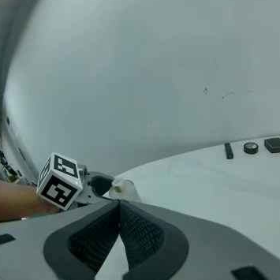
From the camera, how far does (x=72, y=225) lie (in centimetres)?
5.4

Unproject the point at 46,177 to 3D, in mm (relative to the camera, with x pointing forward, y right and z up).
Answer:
(152, -149, -61)

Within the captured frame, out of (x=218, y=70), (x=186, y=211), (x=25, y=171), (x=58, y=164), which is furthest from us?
(x=25, y=171)

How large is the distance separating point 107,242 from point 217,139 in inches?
19.93

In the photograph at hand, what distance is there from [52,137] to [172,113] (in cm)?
104.0

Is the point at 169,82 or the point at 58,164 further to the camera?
the point at 169,82

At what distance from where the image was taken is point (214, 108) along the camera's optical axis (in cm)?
41.1

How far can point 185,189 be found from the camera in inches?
12.00

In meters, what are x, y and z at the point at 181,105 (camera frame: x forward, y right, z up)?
(0.454, 0.164, 0.131)

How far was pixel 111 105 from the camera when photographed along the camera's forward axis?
22.36 inches

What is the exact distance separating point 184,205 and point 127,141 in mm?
424

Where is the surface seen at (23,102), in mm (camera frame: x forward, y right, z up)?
(961, -1322, 463)

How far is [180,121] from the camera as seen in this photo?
0.48 metres

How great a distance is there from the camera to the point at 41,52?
593 millimetres

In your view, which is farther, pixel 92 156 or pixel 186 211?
pixel 92 156

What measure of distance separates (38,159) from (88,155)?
124.5 cm

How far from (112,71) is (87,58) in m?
0.18

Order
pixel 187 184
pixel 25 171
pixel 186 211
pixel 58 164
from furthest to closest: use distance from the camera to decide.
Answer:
pixel 25 171 → pixel 187 184 → pixel 186 211 → pixel 58 164

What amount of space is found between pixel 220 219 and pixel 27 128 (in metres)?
1.88

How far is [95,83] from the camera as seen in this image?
550 millimetres

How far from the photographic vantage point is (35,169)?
1.73 m

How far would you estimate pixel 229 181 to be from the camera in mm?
273
